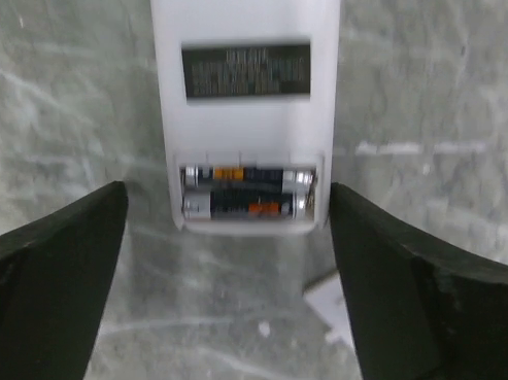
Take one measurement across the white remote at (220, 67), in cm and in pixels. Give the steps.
True size: about 5.2 cm
Opposite edges: (157, 67), (336, 67)
Apparent size = 336 - 157 = 179 px
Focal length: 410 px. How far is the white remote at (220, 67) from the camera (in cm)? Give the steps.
Distance = focal length * true size / apparent size = 410 * 5.2 / 179 = 11.9 cm
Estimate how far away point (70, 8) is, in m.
0.132
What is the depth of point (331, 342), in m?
0.179
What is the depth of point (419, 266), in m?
0.076
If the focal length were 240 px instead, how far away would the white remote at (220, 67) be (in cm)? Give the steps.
Distance = focal length * true size / apparent size = 240 * 5.2 / 179 = 7.0 cm
